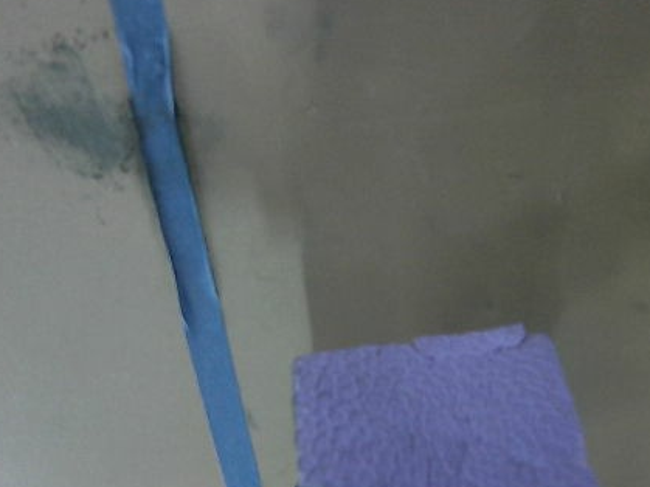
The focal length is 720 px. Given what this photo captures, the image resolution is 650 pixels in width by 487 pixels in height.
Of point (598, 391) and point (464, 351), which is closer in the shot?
point (464, 351)

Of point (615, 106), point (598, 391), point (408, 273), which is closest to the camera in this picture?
point (615, 106)

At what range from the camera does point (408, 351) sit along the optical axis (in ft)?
0.48

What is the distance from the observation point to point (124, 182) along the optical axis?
0.16 meters

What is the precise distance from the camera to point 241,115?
156 mm

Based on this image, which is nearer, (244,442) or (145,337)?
(145,337)

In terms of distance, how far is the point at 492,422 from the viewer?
0.13 metres

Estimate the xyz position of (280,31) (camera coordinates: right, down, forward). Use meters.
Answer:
(-0.009, -0.043, 0.147)

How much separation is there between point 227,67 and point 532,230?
81 millimetres

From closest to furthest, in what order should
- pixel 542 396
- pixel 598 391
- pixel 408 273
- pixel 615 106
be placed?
pixel 542 396, pixel 615 106, pixel 408 273, pixel 598 391

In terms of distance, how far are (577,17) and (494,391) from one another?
7.9cm

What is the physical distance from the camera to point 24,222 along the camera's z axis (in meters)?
0.17

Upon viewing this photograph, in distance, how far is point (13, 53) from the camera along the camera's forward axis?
0.484 feet

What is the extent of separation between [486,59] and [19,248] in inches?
4.44

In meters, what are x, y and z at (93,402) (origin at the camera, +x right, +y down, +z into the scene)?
(-0.061, 0.042, 0.194)

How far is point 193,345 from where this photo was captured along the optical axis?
186mm

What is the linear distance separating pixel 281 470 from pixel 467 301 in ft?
0.25

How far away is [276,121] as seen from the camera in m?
0.16

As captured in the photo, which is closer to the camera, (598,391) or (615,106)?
(615,106)

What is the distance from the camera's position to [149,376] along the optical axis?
190 mm

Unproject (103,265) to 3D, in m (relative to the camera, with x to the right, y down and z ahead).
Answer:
(-0.052, 0.005, 0.173)

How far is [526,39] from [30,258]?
121 millimetres

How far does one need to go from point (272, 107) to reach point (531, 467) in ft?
0.29
